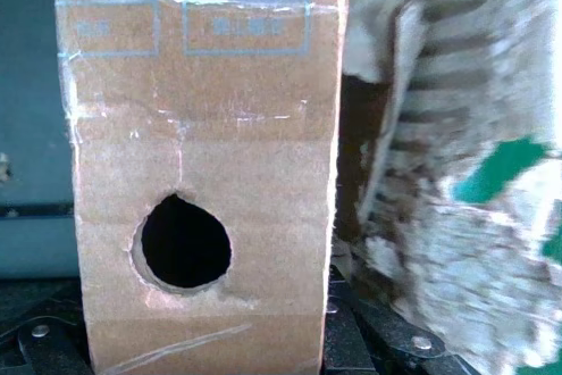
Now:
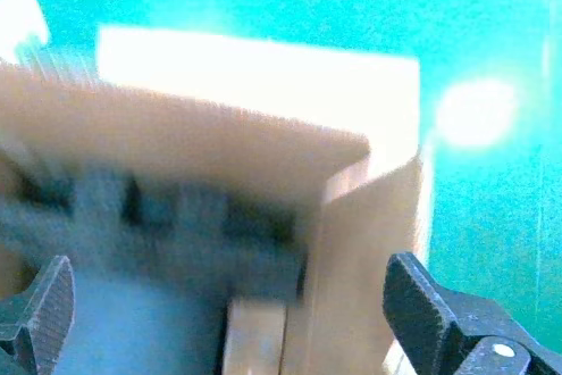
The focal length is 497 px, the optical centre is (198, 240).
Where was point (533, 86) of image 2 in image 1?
out of view
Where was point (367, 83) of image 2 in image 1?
out of view
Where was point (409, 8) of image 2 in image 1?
out of view
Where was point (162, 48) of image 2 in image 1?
out of view
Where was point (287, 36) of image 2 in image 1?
out of view
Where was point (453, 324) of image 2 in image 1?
on the gripper
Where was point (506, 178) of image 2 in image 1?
out of view
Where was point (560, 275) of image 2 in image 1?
out of view
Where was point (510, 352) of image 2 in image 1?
on the gripper
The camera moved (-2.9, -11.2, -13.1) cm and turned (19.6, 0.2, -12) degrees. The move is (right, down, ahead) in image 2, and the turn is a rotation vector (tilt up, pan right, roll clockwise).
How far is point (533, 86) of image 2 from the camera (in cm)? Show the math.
Match in image 1: out of view, so can't triangulate
Depth by eye ≈ 40.5 cm
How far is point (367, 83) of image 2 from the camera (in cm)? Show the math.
Match in image 1: out of view, so can't triangulate
Depth by eye ≈ 39.9 cm
